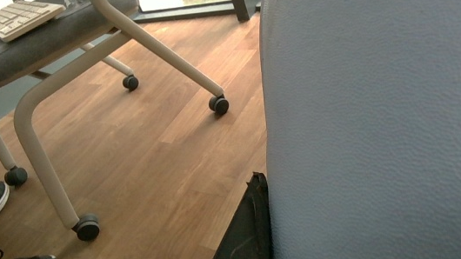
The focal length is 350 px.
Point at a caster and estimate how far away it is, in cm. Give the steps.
Position in the image: (87, 229)
Edge pixels: (81, 216), (92, 239)
Apparent span = √((92 - 81)² + (239 - 216)²) = 25 px
True span ≈ 5.7 cm
Distance from the camera = focal length · true span / apparent span = 350 · 5.7 / 25 = 79.8 cm
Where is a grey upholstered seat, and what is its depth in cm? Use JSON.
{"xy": [390, 26], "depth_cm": 6.5}
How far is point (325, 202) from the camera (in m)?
0.068
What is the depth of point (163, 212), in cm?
78.3
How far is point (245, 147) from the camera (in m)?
0.866
